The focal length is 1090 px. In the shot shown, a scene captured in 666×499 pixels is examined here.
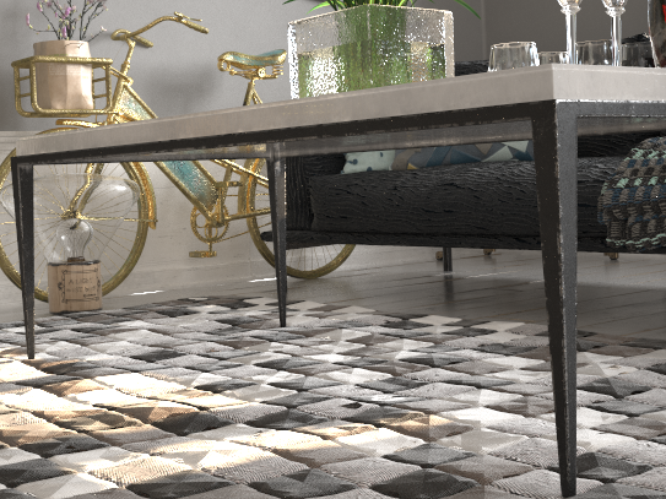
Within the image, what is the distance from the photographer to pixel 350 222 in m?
3.36

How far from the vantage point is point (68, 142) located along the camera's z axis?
2.12m

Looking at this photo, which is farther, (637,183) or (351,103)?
(637,183)

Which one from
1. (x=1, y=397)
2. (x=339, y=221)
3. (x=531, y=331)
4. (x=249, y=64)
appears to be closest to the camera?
(x=1, y=397)

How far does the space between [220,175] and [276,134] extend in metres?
2.63

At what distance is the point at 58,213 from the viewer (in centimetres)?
315

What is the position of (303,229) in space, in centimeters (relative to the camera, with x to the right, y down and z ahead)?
(-10, -7, 365)

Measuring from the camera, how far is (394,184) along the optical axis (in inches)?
130

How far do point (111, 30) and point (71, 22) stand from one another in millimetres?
357

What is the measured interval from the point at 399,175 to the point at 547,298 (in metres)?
2.12

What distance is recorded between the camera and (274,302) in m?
3.31

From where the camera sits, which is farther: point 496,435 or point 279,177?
point 279,177

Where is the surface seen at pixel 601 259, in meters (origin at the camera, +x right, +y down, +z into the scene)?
(1.11, 0.04, 4.61)

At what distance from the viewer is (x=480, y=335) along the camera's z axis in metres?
2.51

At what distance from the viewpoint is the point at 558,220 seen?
47.9 inches

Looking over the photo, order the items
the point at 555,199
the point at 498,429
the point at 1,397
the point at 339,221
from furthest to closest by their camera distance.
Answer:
the point at 339,221 > the point at 1,397 > the point at 498,429 > the point at 555,199

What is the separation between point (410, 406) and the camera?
1.74 meters

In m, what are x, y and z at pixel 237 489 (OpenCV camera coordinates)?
(-0.11, 0.29, 1.30)

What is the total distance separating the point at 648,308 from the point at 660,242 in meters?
0.58

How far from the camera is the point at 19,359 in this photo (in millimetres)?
2331

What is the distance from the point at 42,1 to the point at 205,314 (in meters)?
1.32

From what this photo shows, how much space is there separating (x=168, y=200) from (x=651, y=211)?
2.04 meters

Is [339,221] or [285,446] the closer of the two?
[285,446]
